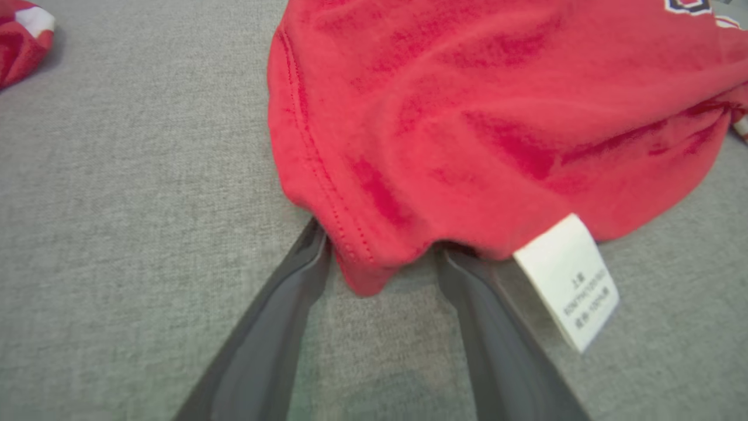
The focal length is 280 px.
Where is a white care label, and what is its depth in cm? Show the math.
Position in the image: (559, 259)
Opposite edges: (544, 233), (602, 326)
Size in the image = sqrt((602 - 544)^2 + (326 - 233)^2) = 110 px
Real size: about 3.2 cm
Depth = focal length * real size / size in the image = 280 * 3.2 / 110 = 8.1 cm
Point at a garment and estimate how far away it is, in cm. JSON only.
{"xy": [476, 117], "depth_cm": 10.6}
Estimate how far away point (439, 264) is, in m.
0.088
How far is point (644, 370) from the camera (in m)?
0.086
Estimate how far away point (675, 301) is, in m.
0.098
